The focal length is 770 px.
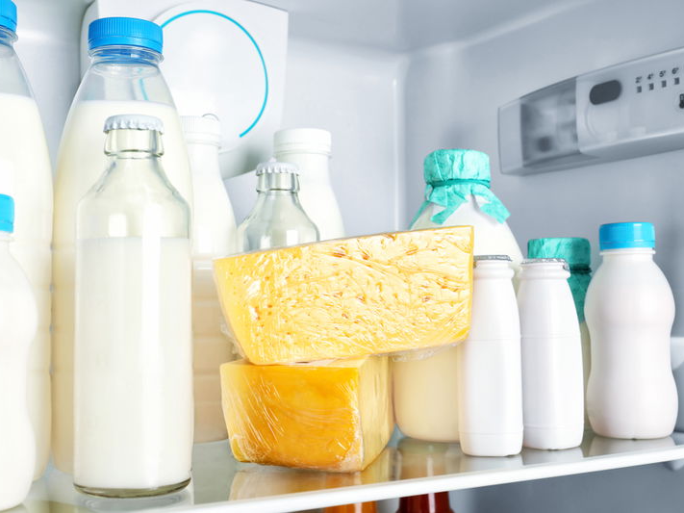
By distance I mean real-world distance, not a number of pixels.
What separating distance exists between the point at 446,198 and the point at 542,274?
0.43ft

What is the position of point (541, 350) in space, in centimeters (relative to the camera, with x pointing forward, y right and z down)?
(71, 18, 9)

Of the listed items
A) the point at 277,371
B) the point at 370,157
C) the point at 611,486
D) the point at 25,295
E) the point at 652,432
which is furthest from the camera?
the point at 370,157

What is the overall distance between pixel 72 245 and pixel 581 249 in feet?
1.78

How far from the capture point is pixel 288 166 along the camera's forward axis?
0.75m

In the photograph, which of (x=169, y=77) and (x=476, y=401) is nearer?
(x=476, y=401)

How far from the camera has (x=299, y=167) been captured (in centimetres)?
82

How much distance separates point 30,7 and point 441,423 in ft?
2.23

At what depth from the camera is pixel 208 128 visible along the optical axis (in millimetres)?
858

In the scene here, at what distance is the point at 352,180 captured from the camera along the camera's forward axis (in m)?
1.20

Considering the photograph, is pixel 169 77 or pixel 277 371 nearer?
pixel 277 371

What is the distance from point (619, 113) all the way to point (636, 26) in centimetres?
12

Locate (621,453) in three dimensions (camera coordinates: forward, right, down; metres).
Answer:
(0.70, 0.26, 0.18)

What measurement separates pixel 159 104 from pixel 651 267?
515mm

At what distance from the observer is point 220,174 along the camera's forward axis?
3.11 ft

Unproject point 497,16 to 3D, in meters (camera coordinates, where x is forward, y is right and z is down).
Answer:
(1.06, 0.22, -0.33)

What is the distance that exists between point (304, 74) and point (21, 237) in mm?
612

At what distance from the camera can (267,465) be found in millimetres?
666

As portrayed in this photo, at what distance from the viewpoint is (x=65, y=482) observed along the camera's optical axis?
0.63 meters

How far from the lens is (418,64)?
121cm

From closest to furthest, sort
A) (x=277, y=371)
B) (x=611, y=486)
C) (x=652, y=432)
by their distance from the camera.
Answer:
1. (x=277, y=371)
2. (x=652, y=432)
3. (x=611, y=486)

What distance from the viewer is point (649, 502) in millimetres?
877

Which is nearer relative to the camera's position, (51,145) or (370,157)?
(51,145)
